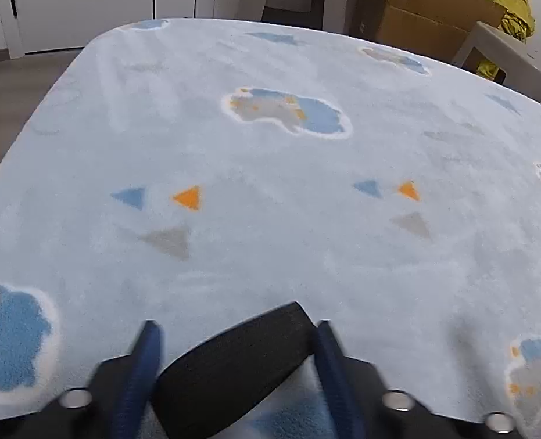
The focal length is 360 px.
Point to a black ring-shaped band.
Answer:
(235,376)

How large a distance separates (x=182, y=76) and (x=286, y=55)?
0.356 ft

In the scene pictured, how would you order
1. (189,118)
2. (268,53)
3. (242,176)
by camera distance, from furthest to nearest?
(268,53) → (189,118) → (242,176)

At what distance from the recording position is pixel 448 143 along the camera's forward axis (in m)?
0.262

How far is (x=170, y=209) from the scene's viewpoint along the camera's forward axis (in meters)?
0.170

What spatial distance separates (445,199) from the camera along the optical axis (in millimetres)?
214

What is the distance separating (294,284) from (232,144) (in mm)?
97

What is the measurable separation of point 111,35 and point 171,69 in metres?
0.117

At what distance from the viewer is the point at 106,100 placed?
226 millimetres

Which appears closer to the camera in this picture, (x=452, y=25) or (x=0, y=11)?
(x=452, y=25)

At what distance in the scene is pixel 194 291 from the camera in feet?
0.470

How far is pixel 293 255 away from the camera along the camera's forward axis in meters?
0.164

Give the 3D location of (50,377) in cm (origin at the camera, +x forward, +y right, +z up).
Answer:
(10.7, -8.2, -5.9)

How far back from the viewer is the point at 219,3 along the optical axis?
1.133 metres

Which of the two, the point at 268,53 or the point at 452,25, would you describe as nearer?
the point at 268,53

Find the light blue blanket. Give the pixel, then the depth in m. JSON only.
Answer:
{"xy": [293, 179], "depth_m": 0.198}

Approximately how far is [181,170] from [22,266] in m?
0.097

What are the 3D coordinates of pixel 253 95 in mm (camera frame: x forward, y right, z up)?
(252, -11, 91)

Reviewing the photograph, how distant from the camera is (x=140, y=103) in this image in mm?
227
